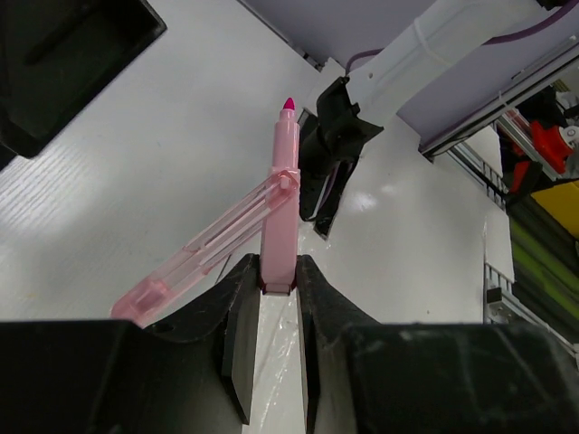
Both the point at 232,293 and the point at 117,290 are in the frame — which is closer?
the point at 232,293

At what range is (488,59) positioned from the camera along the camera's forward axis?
64.3 cm

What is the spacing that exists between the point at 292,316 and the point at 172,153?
40.1cm

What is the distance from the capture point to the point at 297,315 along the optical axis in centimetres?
8.3

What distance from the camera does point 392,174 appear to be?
694mm

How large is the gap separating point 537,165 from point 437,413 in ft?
3.343

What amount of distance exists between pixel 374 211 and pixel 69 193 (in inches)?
17.85

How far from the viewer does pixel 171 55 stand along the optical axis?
0.501m

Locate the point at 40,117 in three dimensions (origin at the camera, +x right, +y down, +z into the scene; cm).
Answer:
(-9.5, -3.9, 13.3)

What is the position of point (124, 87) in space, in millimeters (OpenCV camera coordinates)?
(-209, -168, 438)

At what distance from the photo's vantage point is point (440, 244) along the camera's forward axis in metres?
0.692

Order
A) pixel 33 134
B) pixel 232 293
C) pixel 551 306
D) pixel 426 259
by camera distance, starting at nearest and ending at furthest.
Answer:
pixel 232 293 < pixel 33 134 < pixel 426 259 < pixel 551 306

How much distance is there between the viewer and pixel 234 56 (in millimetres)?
576

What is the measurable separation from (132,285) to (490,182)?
920mm

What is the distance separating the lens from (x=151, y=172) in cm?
41.4

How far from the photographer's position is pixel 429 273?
63.8cm

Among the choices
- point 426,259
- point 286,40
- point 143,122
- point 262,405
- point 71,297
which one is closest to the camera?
point 262,405

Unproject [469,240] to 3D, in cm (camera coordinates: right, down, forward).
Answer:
(38.6, 4.1, 76.4)

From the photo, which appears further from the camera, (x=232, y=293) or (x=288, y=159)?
(x=288, y=159)

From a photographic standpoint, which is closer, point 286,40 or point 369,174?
point 369,174

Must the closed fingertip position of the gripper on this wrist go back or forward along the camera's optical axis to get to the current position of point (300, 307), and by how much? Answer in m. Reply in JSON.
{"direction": "back", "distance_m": 0.062}

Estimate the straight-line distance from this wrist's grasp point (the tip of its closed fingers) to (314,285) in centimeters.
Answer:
4.7

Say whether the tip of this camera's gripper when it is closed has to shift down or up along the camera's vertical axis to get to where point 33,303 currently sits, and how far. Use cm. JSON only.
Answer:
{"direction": "down", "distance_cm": 5.4}

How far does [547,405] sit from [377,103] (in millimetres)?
423

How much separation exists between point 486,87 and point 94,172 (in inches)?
27.30

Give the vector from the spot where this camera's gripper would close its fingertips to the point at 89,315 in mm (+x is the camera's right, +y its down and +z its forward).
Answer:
(-181, 69, 173)

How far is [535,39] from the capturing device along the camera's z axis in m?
0.601
